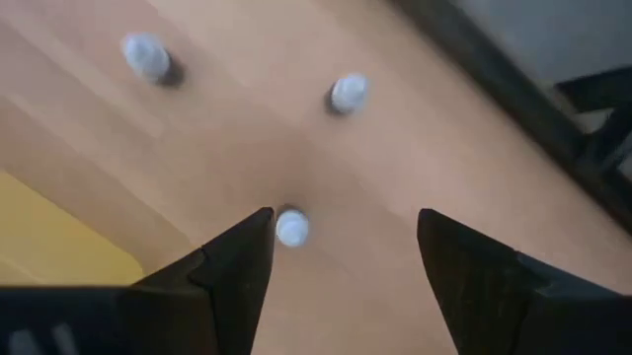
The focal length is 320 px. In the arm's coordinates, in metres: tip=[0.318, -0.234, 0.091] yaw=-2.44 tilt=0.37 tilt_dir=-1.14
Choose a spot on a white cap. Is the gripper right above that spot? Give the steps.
White cap: at (291, 229)
Going straight down, the gripper lands at: (316, 206)
Offset right in the image ≈ -0.017 m
Offset up in the image ≈ -0.009 m
Image right, in the arm's axes = (cos(yaw), sin(yaw)) = (cos(-2.44), sin(-2.44)) = (-0.764, -0.645)
Image up, in the arm's axes = (-sin(yaw), cos(yaw)) = (0.645, -0.764)
Move = offset right × image right + offset up × image up = -0.017 × (-0.764, -0.645) + (-0.009) × (0.645, -0.764) = (0.007, 0.018) m
Goal = tip + move = (0.318, -0.234) + (0.007, 0.018) = (0.325, -0.216) m
Distance to move = √(0.007² + 0.018²) = 0.019 m
Lined up (within 0.02 m)? 0.019 < 0.02, so yes
